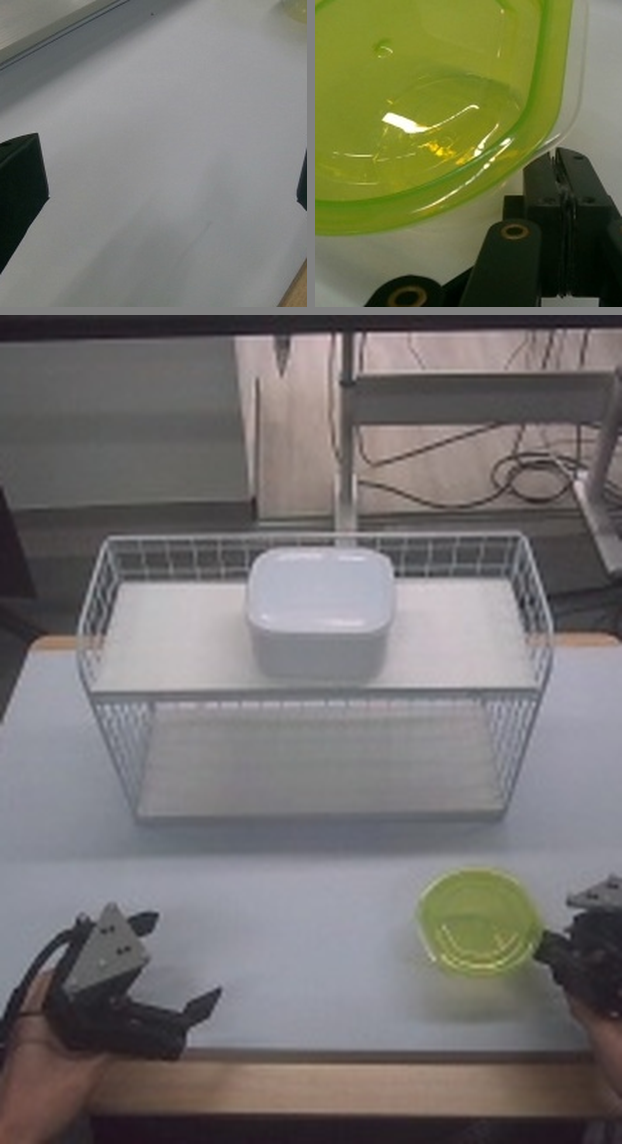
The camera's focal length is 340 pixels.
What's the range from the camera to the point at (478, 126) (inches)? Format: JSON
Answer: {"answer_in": 5.7}
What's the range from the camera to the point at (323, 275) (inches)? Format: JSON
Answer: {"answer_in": 5.7}
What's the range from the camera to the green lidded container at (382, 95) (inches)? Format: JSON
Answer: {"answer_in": 6.8}
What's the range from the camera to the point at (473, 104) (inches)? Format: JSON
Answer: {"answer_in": 6.0}
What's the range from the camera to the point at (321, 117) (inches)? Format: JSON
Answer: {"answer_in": 7.0}
